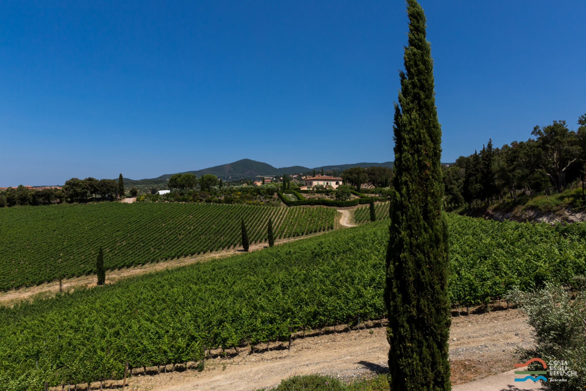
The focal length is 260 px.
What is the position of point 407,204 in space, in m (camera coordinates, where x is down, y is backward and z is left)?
(0.21, -6.29, -2.74)

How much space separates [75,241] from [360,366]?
51458 mm

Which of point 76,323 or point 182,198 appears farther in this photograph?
point 182,198

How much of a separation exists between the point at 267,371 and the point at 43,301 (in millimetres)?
27936

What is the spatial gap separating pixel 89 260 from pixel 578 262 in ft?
161

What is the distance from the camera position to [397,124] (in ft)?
21.7

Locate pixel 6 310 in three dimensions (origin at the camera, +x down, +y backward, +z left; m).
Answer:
(9.80, -22.38, 24.43)

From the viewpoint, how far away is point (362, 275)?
14180 mm

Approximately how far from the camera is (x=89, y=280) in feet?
110

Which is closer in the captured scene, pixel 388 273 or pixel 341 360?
pixel 388 273

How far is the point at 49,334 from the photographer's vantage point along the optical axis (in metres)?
13.6

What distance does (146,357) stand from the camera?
10664 mm

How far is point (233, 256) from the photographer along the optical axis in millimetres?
35375

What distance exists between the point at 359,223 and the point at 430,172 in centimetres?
4847

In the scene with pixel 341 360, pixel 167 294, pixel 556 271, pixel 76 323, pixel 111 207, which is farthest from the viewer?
pixel 111 207

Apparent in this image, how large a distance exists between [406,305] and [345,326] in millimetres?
7340

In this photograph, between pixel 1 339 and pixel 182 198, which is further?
pixel 182 198

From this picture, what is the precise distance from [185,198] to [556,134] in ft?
257

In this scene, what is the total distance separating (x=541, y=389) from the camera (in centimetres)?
564

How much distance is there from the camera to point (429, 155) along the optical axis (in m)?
6.28

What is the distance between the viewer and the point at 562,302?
241 inches

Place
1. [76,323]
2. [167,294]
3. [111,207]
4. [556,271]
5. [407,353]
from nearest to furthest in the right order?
[407,353] < [556,271] < [76,323] < [167,294] < [111,207]

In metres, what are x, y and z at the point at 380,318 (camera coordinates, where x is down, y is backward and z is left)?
(5.66, -12.09, -4.03)
